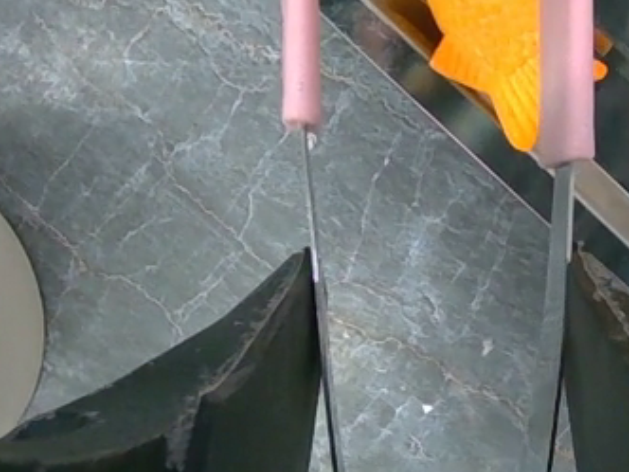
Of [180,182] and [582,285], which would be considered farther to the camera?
[180,182]

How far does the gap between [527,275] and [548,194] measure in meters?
0.026

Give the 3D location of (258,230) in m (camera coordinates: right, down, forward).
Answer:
(-0.014, -0.002, 0.225)

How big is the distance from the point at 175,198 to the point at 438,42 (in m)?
0.081

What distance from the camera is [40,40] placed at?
222mm

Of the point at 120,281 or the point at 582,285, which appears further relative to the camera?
the point at 120,281

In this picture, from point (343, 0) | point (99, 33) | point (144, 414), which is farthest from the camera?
point (99, 33)

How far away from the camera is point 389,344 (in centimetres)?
22.6

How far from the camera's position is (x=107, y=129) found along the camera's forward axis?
8.85 inches

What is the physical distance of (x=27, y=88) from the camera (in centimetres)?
22.6

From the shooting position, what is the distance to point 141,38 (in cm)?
21.8

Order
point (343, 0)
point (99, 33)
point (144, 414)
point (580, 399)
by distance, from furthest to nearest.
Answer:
point (99, 33), point (343, 0), point (580, 399), point (144, 414)

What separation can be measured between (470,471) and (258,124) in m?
0.112

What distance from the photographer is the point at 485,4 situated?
179 millimetres

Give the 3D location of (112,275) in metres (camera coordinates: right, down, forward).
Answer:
(-0.053, 0.010, 0.235)

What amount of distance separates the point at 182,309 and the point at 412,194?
0.231 ft

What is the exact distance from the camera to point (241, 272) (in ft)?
0.748

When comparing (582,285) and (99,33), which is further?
(99,33)

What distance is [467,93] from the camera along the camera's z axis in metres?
0.194

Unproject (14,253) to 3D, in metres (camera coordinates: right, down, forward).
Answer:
(-0.077, 0.004, 0.232)

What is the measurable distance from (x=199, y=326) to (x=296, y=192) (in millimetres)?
46

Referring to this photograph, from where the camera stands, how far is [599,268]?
0.126 metres
